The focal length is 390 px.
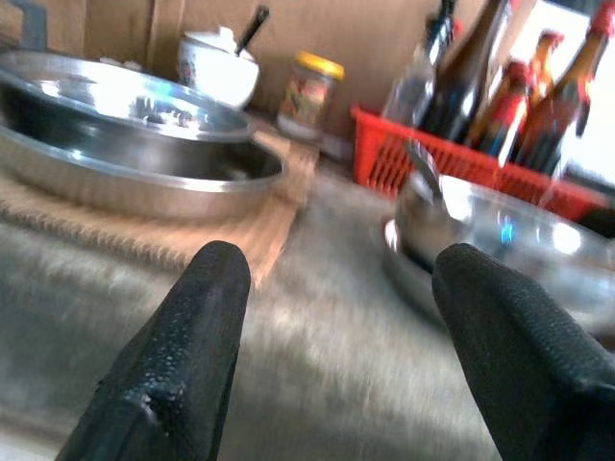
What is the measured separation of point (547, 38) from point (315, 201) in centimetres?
38.9

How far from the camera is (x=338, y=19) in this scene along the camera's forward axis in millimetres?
604

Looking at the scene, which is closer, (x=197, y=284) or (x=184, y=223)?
(x=197, y=284)

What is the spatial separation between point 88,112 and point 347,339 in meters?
0.170

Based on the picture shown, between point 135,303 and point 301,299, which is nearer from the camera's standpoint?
point 135,303

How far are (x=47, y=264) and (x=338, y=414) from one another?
13.9cm

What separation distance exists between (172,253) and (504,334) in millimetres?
155

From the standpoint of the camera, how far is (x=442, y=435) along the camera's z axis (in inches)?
6.37

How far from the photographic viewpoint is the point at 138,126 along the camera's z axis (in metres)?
0.198

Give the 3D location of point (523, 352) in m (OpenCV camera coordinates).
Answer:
(0.035, 0.021, 0.064)

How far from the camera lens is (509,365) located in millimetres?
68

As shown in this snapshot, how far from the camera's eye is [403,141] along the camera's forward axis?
0.440 m

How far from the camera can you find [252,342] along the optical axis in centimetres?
17.0

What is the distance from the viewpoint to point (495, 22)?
43.4cm

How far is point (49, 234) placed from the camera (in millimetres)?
182

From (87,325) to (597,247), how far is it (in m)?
0.307

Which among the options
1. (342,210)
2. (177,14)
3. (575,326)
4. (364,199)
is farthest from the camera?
(177,14)

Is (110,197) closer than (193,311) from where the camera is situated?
No

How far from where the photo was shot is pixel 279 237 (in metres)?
0.249

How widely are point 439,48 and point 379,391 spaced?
41.8 centimetres

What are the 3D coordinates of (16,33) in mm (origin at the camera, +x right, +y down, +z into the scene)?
(-320, -212, 429)

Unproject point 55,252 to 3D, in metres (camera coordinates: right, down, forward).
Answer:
(-0.114, 0.011, 0.175)

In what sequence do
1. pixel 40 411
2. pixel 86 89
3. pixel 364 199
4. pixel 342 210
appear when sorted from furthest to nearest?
pixel 364 199 → pixel 342 210 → pixel 86 89 → pixel 40 411
